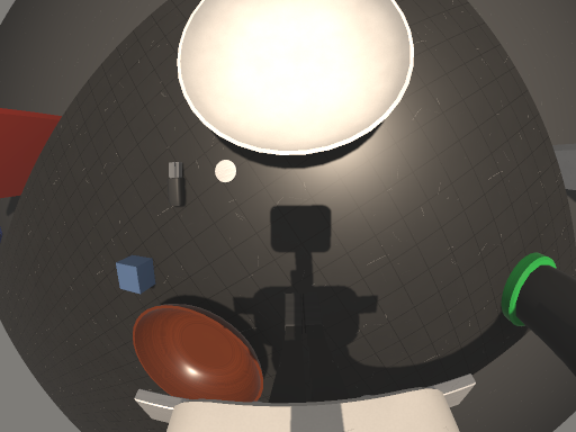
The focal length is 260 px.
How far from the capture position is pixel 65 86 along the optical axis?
3.616ft

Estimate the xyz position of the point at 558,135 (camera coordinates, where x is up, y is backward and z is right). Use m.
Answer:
(0.455, -0.803, 1.529)

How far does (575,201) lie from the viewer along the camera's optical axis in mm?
835

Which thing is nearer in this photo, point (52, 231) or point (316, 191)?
point (316, 191)

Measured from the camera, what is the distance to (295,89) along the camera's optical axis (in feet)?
0.67

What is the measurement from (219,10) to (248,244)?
22.5 centimetres

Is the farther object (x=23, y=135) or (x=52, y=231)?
(x=23, y=135)

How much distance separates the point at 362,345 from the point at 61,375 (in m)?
0.69

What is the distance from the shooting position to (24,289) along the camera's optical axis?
321 mm

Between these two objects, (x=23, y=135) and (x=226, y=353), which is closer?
(x=226, y=353)

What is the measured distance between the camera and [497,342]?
0.724 feet

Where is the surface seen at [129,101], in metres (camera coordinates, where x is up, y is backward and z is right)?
(0.128, -0.228, -0.177)

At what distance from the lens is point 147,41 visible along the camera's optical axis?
21.5 centimetres

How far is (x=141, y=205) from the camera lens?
24.5 cm

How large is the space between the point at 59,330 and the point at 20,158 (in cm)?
129.6

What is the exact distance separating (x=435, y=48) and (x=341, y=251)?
0.22 metres

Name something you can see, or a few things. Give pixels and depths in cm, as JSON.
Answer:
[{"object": "plug", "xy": [176, 185], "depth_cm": 22.1}, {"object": "cube", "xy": [135, 273], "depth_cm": 22.4}, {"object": "coin", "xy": [225, 171], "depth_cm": 22.6}, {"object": "bowl", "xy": [197, 354], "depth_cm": 26.3}]

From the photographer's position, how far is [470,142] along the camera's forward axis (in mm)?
195
